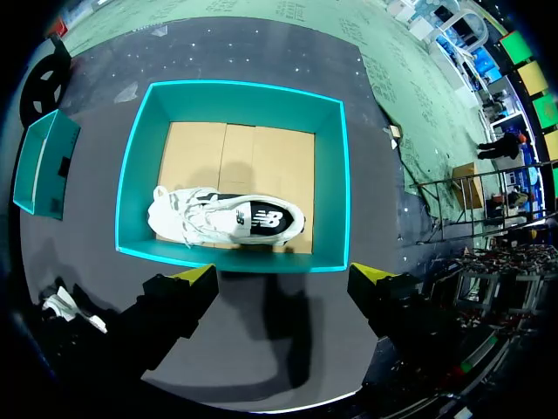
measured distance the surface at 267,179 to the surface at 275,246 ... 14.5 cm
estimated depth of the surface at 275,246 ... 38.3 cm
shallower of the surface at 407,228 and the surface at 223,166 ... The surface at 223,166
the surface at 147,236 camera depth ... 29.9 cm
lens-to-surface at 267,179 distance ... 39.6 cm
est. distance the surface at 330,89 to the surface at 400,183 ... 107.7 cm
